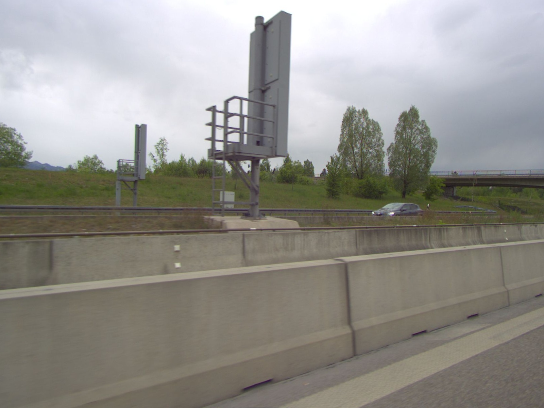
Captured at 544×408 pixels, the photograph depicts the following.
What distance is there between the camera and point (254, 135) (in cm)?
742

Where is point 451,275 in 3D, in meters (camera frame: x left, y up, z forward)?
(-2.39, -0.92, 4.53)

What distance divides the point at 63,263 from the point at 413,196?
64.5 metres

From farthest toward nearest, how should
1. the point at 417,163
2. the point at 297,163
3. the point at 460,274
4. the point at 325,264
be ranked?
the point at 417,163, the point at 297,163, the point at 325,264, the point at 460,274

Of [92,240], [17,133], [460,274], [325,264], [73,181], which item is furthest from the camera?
[17,133]

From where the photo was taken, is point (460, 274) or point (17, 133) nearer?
point (460, 274)

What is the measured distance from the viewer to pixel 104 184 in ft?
90.2

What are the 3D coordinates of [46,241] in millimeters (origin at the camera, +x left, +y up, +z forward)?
(3541, -561, 5120)

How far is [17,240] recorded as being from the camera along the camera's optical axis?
16.4 ft

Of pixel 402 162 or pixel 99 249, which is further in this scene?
pixel 402 162

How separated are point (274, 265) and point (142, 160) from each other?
1541cm

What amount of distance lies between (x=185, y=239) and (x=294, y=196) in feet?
111

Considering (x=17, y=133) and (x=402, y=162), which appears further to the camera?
(x=402, y=162)

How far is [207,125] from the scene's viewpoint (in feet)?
26.7

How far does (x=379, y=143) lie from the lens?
53724 millimetres

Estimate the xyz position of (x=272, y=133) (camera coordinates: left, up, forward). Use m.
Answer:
(-0.01, 1.59, 7.87)

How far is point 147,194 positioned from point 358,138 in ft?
123

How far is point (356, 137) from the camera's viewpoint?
53.7 meters

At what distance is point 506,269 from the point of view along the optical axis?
5.51 meters

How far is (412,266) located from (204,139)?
5.71m

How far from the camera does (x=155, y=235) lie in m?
6.49

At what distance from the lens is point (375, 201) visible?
4608cm

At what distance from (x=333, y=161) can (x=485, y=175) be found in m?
52.4
